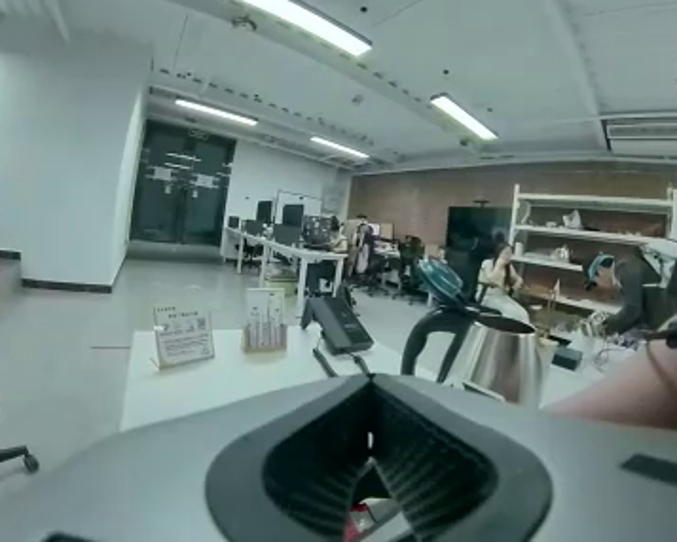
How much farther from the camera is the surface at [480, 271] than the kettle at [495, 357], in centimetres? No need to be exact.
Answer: 272
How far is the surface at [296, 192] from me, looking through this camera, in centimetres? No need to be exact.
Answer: 549
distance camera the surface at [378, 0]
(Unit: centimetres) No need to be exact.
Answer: 162
